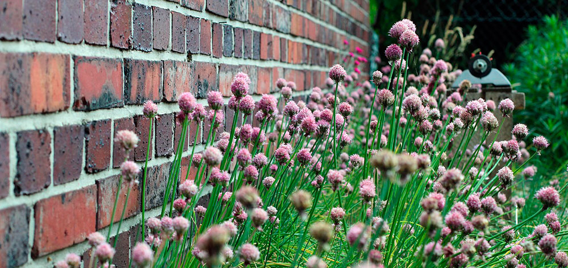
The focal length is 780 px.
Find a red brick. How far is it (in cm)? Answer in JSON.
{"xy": [64, 220], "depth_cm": 97.5}
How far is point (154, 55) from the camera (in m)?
1.171
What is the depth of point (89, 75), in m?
1.012
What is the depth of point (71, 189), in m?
0.987
